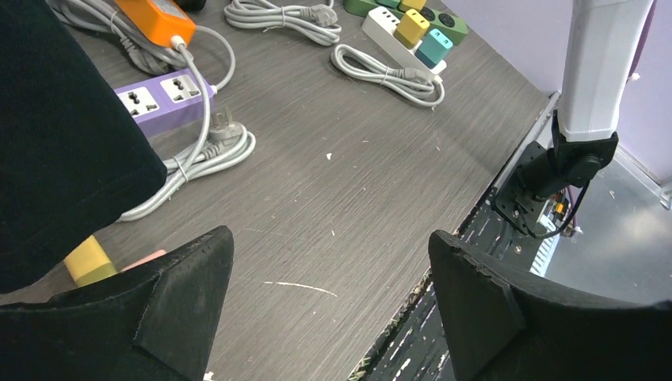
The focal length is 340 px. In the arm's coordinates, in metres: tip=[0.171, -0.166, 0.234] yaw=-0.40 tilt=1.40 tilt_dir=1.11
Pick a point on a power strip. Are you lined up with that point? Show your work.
Power strip: pixel (162, 99)
Going straight down, the gripper lands at: (259, 318)
Offset right in the image ≈ -0.133 m
Offset up in the image ≈ 0.212 m
Image right, in the arm's axes = (cos(yaw), sin(yaw)) = (cos(-0.40), sin(-0.40)) = (0.921, -0.389)
Image up, in the arm's axes = (-sin(yaw), cos(yaw)) = (0.389, 0.921)
Move = offset right × image right + offset up × image up = -0.133 × (0.921, -0.389) + 0.212 × (0.389, 0.921) = (-0.040, 0.247) m
Goal = tip + move = (0.171, -0.166) + (-0.040, 0.247) = (0.131, 0.081) m
Length of the move = √((-0.040)² + 0.247²) = 0.250 m
Lined up (within 0.02 m)? 0.250 ≥ 0.02, so no
